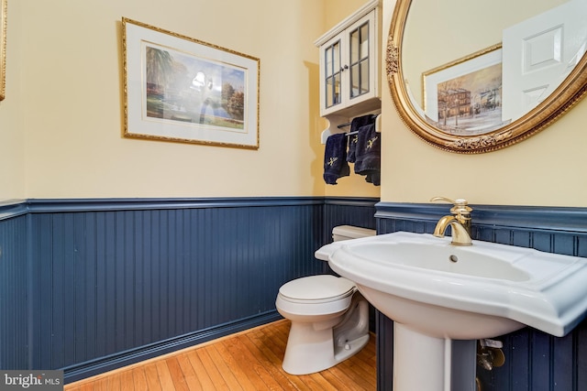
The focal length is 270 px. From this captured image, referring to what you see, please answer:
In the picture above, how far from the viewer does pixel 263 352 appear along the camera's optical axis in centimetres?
158

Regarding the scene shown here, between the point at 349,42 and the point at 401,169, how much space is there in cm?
93

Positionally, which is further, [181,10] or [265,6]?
[265,6]

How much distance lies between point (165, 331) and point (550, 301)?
170cm

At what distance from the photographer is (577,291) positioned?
506 mm

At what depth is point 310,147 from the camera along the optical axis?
6.88 ft

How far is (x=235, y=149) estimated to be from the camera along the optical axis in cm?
176

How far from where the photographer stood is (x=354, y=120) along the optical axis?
1664mm

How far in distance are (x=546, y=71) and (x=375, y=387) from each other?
1.42 metres

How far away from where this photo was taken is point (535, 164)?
2.59 feet

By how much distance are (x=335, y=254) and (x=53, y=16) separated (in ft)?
5.40

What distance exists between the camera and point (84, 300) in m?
1.34

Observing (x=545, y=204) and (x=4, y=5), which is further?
(x=4, y=5)

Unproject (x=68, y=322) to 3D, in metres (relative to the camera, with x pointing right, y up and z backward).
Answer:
(-1.09, -0.62, -1.31)

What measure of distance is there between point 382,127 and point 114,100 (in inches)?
53.2

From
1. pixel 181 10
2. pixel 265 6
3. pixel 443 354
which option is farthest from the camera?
pixel 265 6

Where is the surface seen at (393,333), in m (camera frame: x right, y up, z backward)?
(0.41, -0.58, -1.12)

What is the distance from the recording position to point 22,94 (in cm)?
118

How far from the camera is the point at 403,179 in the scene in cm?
113

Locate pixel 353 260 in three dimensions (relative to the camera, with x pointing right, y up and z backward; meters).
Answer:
(0.16, -0.17, -0.70)

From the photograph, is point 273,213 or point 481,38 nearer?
point 481,38

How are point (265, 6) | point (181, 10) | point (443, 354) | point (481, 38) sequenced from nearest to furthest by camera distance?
point (443, 354)
point (481, 38)
point (181, 10)
point (265, 6)

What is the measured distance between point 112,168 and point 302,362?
141 centimetres
